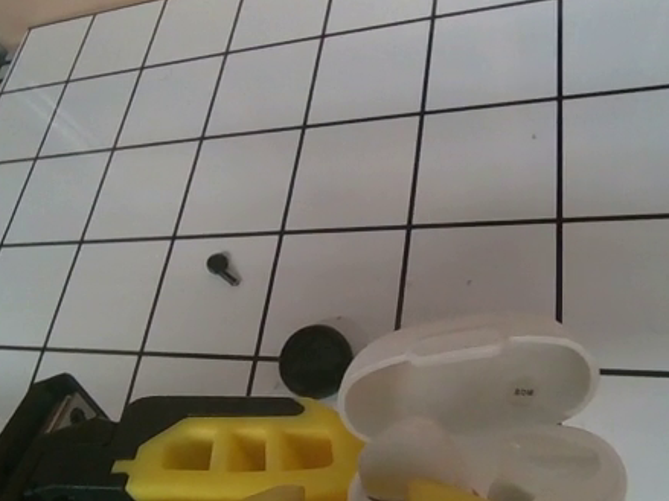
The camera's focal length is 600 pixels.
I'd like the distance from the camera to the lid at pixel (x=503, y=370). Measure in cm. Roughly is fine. 10
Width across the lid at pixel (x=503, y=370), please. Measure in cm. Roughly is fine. 2
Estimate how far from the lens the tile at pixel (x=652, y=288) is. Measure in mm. 349
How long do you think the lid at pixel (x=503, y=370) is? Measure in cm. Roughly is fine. 4
